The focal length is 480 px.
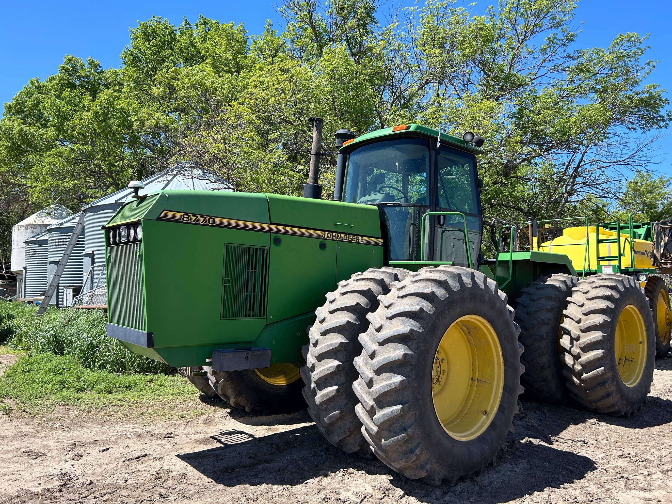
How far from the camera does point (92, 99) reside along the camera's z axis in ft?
96.8

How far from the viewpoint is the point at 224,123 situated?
1528cm

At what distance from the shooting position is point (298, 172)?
610 inches

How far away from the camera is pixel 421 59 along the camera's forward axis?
1892 centimetres

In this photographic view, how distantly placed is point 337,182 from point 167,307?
266 cm

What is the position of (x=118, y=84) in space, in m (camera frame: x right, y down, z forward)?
(-13.41, -10.30, 29.58)

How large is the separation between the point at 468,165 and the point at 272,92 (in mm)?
11613

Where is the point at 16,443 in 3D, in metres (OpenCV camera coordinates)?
(-3.04, 1.83, 4.57)

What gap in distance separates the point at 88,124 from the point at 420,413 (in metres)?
24.1

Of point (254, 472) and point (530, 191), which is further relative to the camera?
point (530, 191)

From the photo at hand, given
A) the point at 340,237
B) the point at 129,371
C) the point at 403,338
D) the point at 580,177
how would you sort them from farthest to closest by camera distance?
the point at 580,177
the point at 129,371
the point at 340,237
the point at 403,338

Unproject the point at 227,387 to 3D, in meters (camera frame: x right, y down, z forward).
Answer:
(-1.13, 1.42, 5.01)

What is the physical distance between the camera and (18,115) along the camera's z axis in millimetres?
30109

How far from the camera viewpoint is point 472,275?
398 centimetres

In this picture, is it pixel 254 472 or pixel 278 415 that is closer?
pixel 254 472

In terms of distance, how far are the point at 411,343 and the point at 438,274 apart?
0.69 meters

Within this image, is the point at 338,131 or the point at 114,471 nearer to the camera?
the point at 114,471

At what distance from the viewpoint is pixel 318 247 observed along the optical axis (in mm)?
4469

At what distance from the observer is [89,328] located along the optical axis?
8.31 m

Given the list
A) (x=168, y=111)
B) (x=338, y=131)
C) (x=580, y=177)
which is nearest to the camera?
(x=338, y=131)

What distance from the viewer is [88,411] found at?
5.65 meters

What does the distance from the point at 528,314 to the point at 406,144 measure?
2.44 meters

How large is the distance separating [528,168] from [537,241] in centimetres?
766
